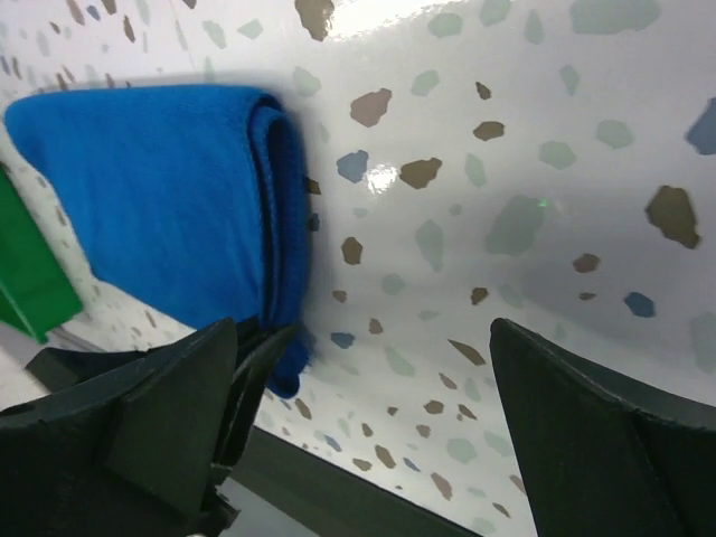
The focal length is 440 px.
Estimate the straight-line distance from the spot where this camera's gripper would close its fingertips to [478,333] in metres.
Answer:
0.06

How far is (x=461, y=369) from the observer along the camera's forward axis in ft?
0.66

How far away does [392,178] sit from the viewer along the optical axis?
0.574ft

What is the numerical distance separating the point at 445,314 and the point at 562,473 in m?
0.10

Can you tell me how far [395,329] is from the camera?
0.22 metres

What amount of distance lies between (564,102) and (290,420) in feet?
0.95

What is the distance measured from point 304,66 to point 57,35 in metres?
0.21

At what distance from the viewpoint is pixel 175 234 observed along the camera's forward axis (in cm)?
28.5

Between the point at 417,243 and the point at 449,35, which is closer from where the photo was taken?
the point at 449,35

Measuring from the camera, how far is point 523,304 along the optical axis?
166 millimetres

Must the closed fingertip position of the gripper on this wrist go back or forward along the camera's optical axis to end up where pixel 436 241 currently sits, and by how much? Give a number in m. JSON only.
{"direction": "forward", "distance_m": 0.027}

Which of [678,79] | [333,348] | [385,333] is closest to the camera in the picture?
[678,79]

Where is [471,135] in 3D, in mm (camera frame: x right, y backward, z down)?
(35, -147, -47)

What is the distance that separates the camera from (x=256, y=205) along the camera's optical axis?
20.5 centimetres

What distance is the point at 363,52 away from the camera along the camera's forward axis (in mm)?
156

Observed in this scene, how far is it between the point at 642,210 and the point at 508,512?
17.7 centimetres

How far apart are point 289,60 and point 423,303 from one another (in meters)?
0.12

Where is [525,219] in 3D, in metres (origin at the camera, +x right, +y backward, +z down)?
(0.054, -0.150, -0.019)

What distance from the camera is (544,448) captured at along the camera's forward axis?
105 mm

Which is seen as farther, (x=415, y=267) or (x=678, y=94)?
(x=415, y=267)

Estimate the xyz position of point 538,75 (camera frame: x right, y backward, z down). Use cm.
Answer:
(5.0, -12.6, -5.8)

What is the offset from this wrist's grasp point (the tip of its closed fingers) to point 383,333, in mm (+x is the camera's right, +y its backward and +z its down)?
(10, -73, 12)

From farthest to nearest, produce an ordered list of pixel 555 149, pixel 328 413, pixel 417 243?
pixel 328 413, pixel 417 243, pixel 555 149

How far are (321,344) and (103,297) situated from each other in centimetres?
34.7

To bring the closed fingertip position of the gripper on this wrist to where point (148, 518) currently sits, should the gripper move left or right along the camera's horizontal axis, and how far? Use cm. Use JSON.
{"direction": "left", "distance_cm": 4.3}

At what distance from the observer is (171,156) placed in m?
0.24

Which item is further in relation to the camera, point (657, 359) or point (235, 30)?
point (235, 30)
